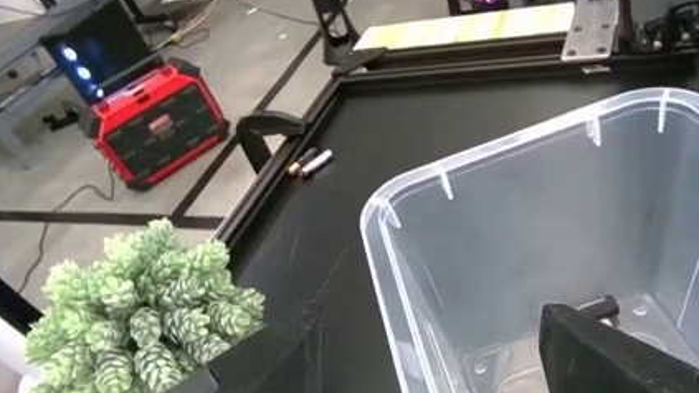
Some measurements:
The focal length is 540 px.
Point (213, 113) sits 250.2 centimeters from the camera.
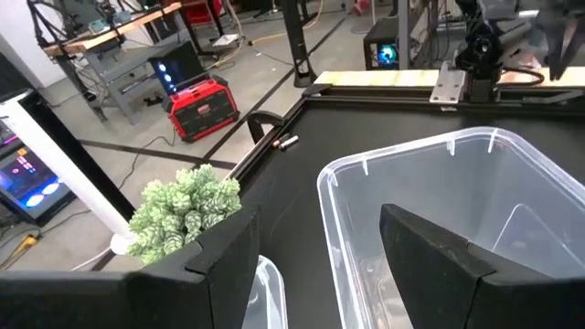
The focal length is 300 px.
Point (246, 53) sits 405.6 centimeters from the camera.
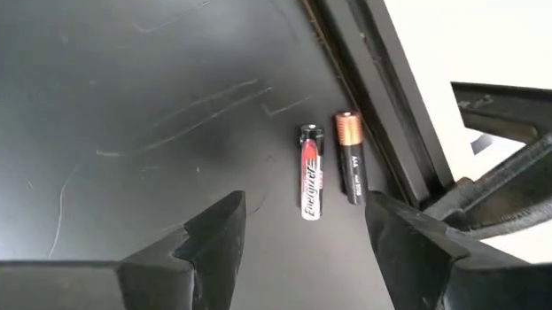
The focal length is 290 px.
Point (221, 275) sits 7.7 centimeters from the camera.
